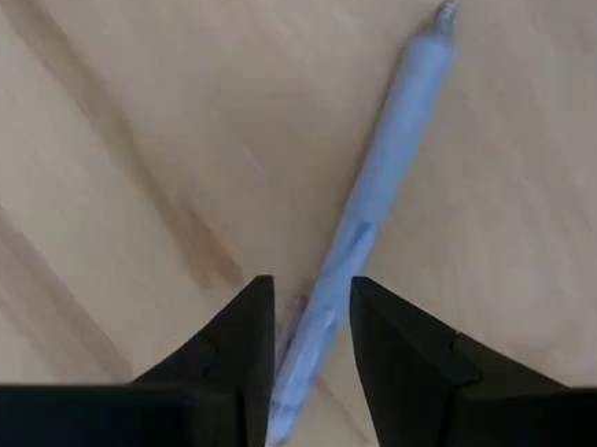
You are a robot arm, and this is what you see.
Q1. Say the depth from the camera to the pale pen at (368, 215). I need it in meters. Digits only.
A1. 0.13

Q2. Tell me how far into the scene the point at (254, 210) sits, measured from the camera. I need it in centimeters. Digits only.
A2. 13

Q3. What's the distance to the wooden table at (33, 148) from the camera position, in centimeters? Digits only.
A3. 12

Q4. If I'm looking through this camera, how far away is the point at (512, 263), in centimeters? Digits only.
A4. 14

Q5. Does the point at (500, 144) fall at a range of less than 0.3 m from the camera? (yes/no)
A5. Yes

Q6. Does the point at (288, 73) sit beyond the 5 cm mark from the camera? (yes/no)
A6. Yes

